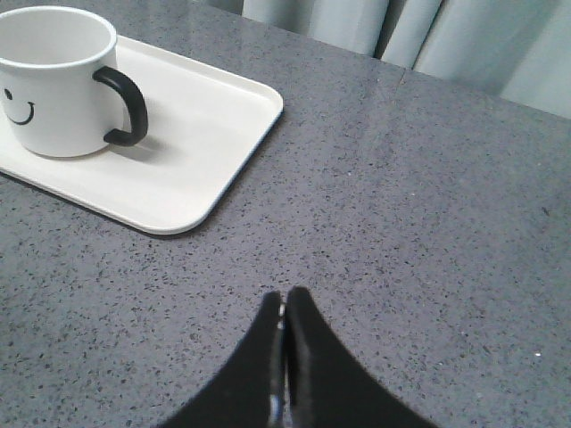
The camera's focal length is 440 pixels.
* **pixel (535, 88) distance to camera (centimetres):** 55.2
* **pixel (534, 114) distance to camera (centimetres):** 52.0
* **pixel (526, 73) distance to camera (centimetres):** 55.1
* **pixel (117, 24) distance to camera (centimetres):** 52.9
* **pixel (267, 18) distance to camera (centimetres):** 59.4
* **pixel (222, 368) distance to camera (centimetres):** 7.8
